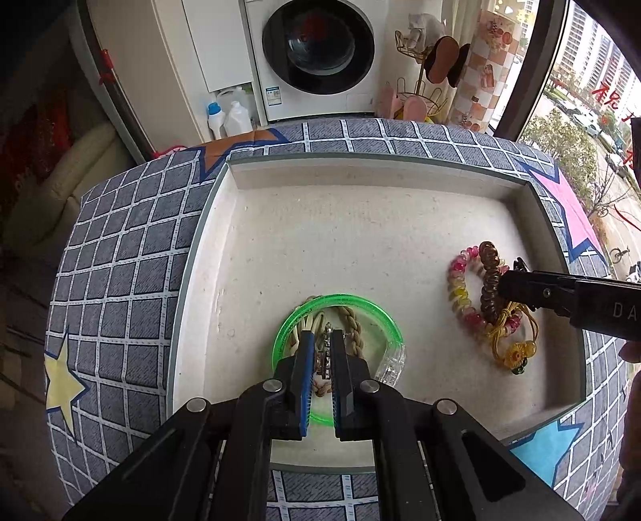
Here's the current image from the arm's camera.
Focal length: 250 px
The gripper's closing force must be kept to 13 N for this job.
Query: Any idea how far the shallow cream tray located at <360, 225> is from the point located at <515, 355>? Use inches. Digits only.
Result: 6.0
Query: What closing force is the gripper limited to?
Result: 13 N
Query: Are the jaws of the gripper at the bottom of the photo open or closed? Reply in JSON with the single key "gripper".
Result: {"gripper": "open"}
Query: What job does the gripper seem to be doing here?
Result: It seems to be picking up or sorting bracelets in a tray.
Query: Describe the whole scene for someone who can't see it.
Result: A shallow, light-coloured tray sits on a table covered with a grey grid-patterned cloth decorated with stars. Inside the tray are a green ring-shaped bangle with other bands and a cluster of beaded bracelets, with black gripper jaws reaching in from the bottom. A washing machine and a window looking onto a street are in the background.
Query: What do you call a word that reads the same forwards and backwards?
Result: It is called a palindrome.
